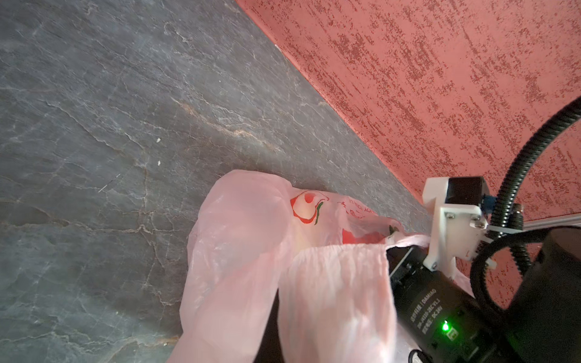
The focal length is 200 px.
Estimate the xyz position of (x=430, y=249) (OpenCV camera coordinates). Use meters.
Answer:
(0.121, 0.055, 0.174)

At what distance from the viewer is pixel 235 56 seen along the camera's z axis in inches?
15.36

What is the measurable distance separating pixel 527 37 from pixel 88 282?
70.5cm

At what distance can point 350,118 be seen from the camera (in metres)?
0.575

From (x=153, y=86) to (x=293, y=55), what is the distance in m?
0.353

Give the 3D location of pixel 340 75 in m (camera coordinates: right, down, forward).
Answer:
(0.132, -0.244, 0.511)

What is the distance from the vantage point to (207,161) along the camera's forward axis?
11.18 inches

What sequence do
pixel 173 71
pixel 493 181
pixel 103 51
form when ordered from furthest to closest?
1. pixel 493 181
2. pixel 173 71
3. pixel 103 51

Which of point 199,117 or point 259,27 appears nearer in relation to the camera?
point 199,117

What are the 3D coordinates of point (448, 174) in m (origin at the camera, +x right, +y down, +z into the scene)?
(0.478, -0.015, 0.609)

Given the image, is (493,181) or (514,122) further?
(493,181)

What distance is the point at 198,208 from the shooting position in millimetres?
256

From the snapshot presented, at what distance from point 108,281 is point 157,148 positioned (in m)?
0.138

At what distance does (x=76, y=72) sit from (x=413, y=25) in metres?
0.540

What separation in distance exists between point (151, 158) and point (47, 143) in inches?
3.24

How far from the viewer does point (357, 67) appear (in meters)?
0.486

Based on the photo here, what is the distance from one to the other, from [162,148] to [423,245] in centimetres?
29.8

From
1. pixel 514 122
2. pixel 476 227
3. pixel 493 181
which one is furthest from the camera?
pixel 493 181

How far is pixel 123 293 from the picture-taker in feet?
0.623

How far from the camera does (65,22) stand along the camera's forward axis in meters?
0.237

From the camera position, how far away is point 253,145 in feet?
1.121

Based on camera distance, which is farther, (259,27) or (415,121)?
(415,121)

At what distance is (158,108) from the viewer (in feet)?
0.879
